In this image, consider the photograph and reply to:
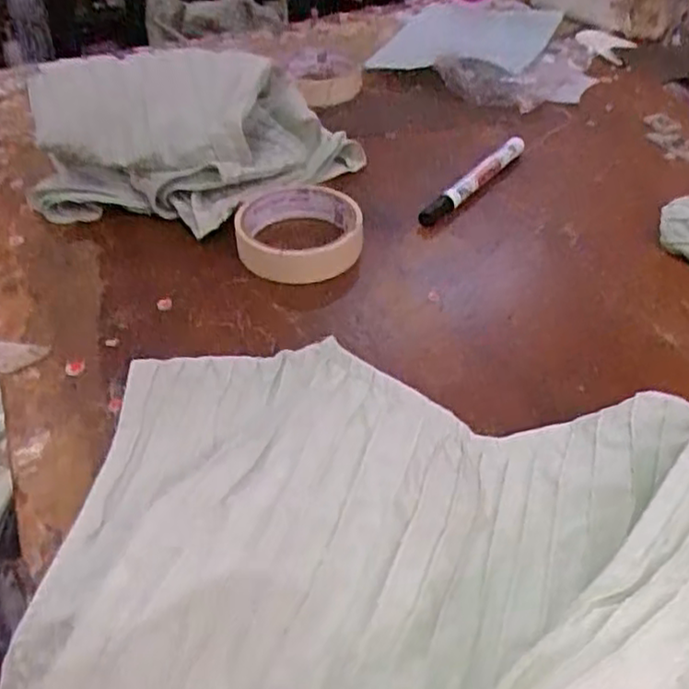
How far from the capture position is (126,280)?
0.495 m

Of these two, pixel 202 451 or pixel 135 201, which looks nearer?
pixel 202 451

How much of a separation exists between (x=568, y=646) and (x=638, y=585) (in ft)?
0.125

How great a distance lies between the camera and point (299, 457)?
1.064 ft

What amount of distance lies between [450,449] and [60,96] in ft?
1.253

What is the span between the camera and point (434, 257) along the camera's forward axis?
499 millimetres

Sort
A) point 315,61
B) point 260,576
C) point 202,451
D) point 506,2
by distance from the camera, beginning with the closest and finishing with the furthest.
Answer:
point 260,576 < point 202,451 < point 315,61 < point 506,2

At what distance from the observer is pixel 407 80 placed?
28.50 inches

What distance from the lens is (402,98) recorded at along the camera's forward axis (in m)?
0.708

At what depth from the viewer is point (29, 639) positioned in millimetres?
299

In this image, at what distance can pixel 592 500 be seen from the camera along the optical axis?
319mm

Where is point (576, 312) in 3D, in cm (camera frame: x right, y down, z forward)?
(14.8, -2.0, 46.1)

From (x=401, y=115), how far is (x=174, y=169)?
27.0 cm

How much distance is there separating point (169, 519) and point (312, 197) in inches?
12.07

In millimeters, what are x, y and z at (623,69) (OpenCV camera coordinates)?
(283, -280, 731)

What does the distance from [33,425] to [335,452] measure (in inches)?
7.16

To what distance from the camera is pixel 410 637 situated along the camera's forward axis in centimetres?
28.7

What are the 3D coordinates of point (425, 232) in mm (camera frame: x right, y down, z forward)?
(60, -83, 535)

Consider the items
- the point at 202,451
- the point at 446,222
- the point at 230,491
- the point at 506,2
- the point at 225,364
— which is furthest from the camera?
the point at 506,2

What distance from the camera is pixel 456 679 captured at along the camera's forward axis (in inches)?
10.99

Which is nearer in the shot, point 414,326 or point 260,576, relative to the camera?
point 260,576

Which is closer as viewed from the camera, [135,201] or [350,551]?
[350,551]

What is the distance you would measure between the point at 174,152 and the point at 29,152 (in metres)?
0.155
